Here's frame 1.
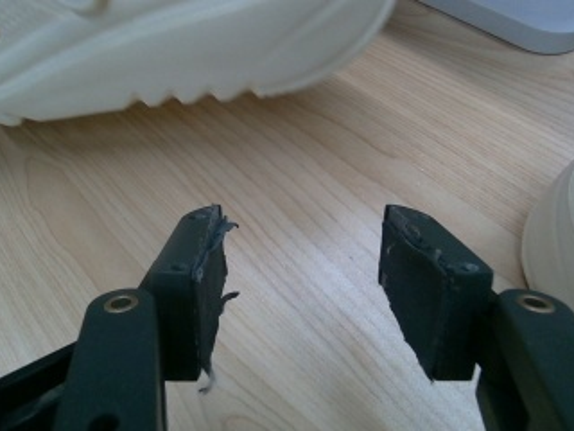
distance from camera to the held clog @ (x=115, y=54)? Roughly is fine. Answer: 16 centimetres
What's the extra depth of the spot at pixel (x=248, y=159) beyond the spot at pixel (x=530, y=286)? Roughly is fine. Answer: 4 centimetres
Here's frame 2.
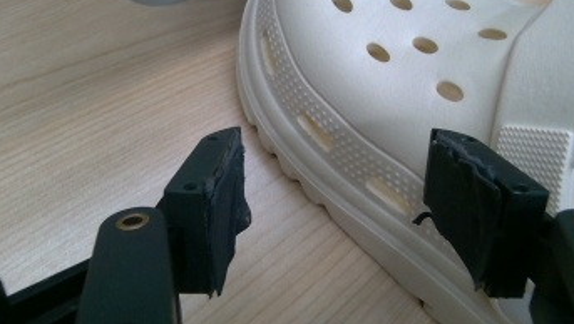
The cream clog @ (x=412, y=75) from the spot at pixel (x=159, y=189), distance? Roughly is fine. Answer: 11 centimetres
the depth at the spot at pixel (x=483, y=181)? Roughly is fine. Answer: 7 centimetres
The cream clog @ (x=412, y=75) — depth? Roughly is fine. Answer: 12 centimetres
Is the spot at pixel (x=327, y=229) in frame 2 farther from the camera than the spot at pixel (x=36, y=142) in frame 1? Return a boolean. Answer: False
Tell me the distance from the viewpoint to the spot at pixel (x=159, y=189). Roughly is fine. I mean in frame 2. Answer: 16 centimetres
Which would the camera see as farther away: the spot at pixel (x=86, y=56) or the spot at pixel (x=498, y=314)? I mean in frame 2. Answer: The spot at pixel (x=86, y=56)
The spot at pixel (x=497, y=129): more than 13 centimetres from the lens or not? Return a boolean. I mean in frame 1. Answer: True
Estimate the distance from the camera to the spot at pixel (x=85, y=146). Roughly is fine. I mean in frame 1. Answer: 21 centimetres
